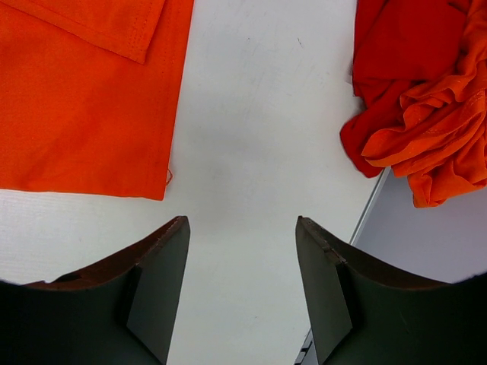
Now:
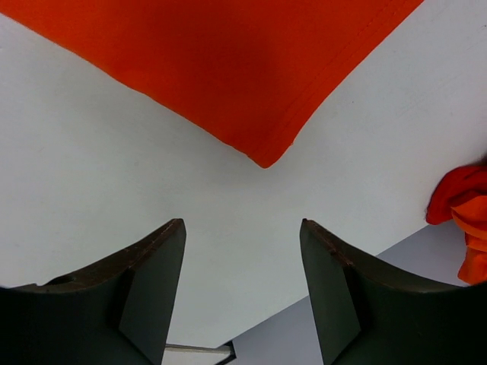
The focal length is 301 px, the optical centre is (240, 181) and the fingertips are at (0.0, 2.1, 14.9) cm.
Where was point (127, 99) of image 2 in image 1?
[46, 200]
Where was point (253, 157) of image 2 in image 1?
[148, 196]
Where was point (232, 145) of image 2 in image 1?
[130, 195]
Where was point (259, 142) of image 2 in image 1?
[145, 184]
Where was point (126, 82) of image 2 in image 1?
[33, 189]
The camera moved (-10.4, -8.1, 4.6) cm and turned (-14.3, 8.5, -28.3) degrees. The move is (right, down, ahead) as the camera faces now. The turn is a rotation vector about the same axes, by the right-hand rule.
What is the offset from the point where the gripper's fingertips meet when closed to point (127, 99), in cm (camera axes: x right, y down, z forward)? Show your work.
Match in image 1: (46, 200)
Lens distortion: small
Without the rotation = (46, 200) rotated by (14.3, -8.5, 28.3) degrees = (0, 0)
Disparity in x = 0 − 127 = -127 px
Pixels from centre = 0 − 240 = -240 px
Depth = (focal length × move right − pixels from centre × move ahead) ÷ disparity = (301 × (-10.4) − (-240) × 4.6) ÷ (-127) = (-3130.4 − (-1104)) ÷ (-127) = -2026.4 ÷ (-127) = 16.0 cm
Right of the camera = (x − centre x) × depth ÷ focal length = (127 − 240) × 16.0 ÷ 301 = -6.0 cm
Down from the camera = (y − centre y) × depth ÷ focal length = (99 − 181) × 16.0 ÷ 301 = -4.4 cm
Offset = (right, down, depth) − fingertips = (-6.0, -4.4, 16.0) − (0.0, 2.1, 14.9) = (-6.0, -6.5, 1.1) cm
Is that point where the fingertips would close? no
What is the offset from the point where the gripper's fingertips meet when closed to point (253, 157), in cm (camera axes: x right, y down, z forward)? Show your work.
Match in image 1: (148, 196)
Lens distortion: small
Without the rotation = (148, 196) rotated by (14.3, -8.5, 28.3) degrees = (117, 59)
Disparity in x = 117 − 253 = -136 px
Pixels from centre = 117 − 240 = -123 px
Depth = (focal length × move right − pixels from centre × move ahead) ÷ disparity = (301 × (-10.4) − (-123) × 4.6) ÷ (-136) = (-3130.4 − (-565.8)) ÷ (-136) = -2564.6 ÷ (-136) = 18.9 cm
Right of the camera = (x − centre x) × depth ÷ focal length = (253 − 240) × 18.9 ÷ 301 = 0.8 cm
Down from the camera = (y − centre y) × depth ÷ focal length = (157 − 181) × 18.9 ÷ 301 = -1.5 cm
Offset = (right, down, depth) − fingertips = (0.8, -1.5, 18.9) − (0.0, 2.1, 14.9) = (0.8, -3.6, 4.0) cm
Is that point where the fingertips would close? no
